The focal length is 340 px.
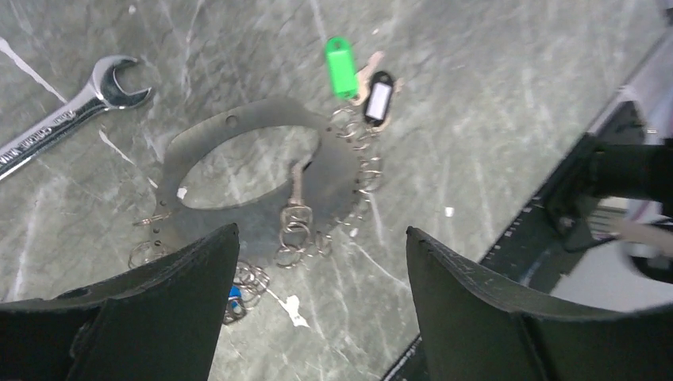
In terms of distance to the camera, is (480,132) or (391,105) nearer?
(391,105)

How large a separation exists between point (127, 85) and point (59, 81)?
0.119 feet

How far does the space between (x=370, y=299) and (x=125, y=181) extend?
22.1cm

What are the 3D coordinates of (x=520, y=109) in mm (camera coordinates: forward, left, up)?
(366, -199, 89)

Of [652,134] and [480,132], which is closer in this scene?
[480,132]

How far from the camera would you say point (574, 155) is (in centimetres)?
40.7

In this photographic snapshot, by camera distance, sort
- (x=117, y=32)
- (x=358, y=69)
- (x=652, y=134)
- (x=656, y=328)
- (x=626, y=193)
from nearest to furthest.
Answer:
(x=656, y=328), (x=117, y=32), (x=358, y=69), (x=626, y=193), (x=652, y=134)

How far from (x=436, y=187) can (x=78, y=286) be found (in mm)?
296

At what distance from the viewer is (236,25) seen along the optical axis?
24.4cm

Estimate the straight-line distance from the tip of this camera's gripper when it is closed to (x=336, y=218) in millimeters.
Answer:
142

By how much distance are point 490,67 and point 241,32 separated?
245 mm

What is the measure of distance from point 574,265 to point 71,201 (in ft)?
1.73

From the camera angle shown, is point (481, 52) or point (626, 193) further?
point (626, 193)

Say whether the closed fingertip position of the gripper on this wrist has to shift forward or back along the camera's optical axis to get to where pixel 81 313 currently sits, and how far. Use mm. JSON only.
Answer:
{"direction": "back", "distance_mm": 92}

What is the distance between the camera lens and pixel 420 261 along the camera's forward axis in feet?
0.40

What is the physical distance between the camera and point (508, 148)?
0.37 metres

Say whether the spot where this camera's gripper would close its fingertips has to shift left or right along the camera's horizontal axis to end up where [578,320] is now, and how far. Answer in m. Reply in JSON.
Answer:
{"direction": "right", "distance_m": 0.037}

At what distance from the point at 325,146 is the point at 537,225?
0.918ft

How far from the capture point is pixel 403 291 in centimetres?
33.1

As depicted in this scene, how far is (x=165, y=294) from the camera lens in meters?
0.09

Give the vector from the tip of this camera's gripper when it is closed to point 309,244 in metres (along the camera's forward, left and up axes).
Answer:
(0.136, 0.015, -0.025)

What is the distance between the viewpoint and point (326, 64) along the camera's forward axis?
27.4 centimetres

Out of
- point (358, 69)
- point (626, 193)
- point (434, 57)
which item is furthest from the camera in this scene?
point (626, 193)

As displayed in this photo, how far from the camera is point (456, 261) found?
102 mm

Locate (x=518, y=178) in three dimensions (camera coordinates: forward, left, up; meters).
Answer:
(0.378, -0.203, 0.016)

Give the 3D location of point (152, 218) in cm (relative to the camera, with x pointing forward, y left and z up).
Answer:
(23.6, 12.7, -1.8)

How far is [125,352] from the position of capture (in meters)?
0.07
